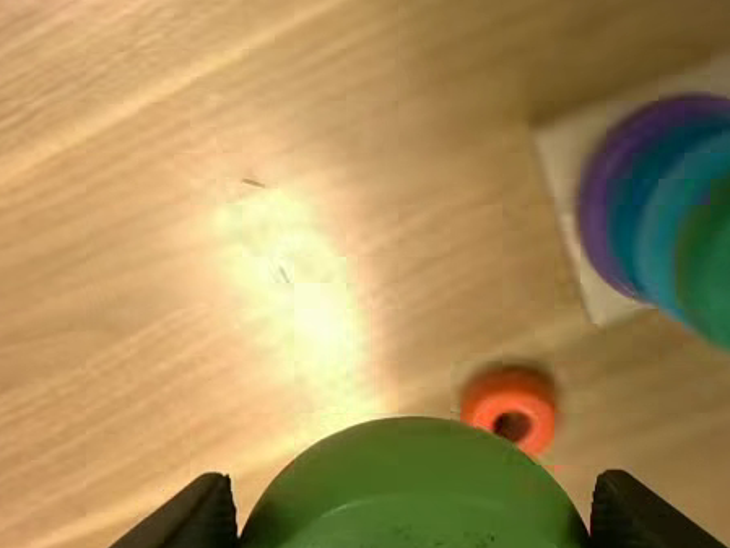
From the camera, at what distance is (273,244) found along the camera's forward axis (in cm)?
26.8

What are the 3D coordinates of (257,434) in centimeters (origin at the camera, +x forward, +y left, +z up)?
(30.3, 5.0, -7.6)

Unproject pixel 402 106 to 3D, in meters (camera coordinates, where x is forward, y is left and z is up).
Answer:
(0.245, -0.015, 0.065)

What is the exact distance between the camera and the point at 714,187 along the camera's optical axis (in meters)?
0.167

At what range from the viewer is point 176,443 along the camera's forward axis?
306 millimetres

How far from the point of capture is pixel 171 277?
0.275 m

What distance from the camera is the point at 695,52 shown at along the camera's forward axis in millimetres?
233

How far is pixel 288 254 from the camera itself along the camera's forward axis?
26.9cm

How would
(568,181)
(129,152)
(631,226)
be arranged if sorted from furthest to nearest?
(129,152), (568,181), (631,226)

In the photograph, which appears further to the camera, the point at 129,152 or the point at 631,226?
the point at 129,152

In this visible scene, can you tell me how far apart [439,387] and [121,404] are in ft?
0.482

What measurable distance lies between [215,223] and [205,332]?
5.1 cm

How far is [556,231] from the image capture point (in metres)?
0.261

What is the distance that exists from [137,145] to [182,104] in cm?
2.5

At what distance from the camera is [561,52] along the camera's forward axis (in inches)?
9.27

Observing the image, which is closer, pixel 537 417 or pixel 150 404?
pixel 537 417

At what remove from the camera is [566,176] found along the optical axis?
0.233 meters

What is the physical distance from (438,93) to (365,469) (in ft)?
0.613

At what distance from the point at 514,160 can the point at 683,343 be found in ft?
0.386

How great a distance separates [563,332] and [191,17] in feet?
0.649

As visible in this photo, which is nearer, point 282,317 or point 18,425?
point 282,317

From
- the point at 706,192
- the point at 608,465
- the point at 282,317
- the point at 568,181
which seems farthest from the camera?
the point at 608,465

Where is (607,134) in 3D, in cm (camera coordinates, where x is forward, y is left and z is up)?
(22.2, -8.6, 5.0)
